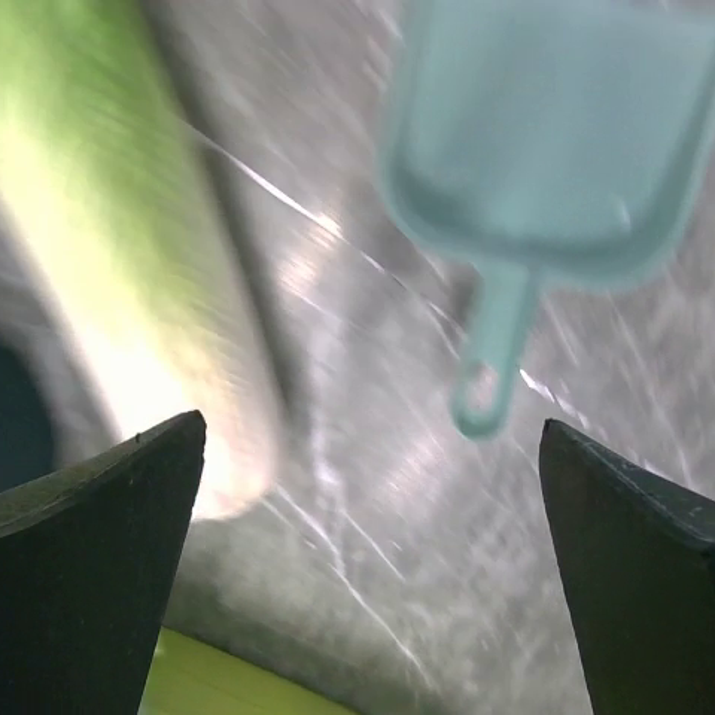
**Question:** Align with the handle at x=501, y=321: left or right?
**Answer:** Right.

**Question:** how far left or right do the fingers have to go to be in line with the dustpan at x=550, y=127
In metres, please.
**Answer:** Close to 0.076 m to the right.

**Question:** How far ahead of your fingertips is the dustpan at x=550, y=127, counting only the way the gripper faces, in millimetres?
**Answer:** 174 mm or so.

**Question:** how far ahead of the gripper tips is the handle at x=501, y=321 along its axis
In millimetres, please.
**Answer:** Approximately 124 mm.

